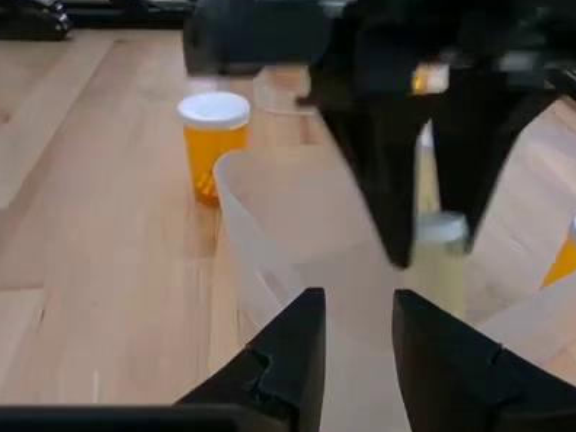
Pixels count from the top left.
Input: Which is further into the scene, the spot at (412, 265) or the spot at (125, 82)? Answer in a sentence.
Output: Of the spot at (412, 265) and the spot at (125, 82), the more distant from the viewpoint is the spot at (125, 82).
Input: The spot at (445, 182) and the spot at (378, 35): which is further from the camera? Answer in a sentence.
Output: In terms of distance to the camera, between the spot at (445, 182) and the spot at (378, 35) the larger belongs to the spot at (445, 182).
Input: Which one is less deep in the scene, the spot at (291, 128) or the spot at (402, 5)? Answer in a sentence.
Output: Of the spot at (402, 5) and the spot at (291, 128), the one nearer the lens is the spot at (402, 5).
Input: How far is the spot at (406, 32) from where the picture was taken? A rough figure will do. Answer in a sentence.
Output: Measured from the camera, the spot at (406, 32) is 0.16 m away.
